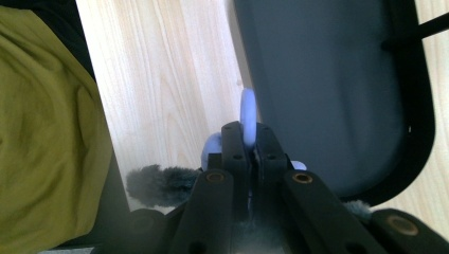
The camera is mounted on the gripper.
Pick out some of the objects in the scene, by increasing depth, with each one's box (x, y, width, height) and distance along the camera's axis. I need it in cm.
- black tray: [235, 0, 200, 205], 23.8 cm
- olive green cloth: [0, 6, 112, 248], 29.0 cm

